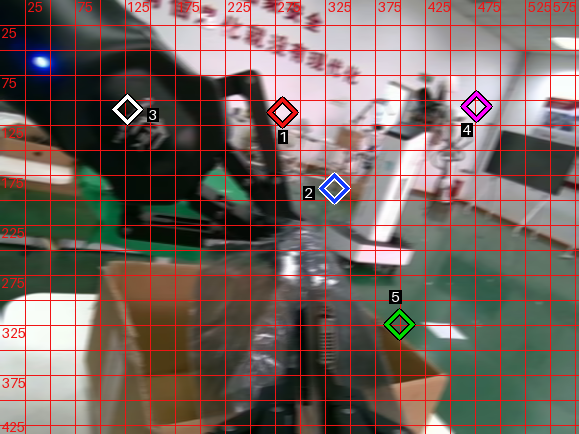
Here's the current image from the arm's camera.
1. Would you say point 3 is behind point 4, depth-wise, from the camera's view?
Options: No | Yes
No
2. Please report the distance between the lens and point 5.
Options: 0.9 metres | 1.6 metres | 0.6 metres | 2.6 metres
2.6 metres
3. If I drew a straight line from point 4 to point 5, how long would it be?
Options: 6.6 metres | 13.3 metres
6.6 metres
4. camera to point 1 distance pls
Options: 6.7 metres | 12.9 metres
6.7 metres
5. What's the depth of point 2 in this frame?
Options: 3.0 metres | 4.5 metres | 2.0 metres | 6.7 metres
6.7 metres
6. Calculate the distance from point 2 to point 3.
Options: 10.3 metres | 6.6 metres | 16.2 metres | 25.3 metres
6.6 metres
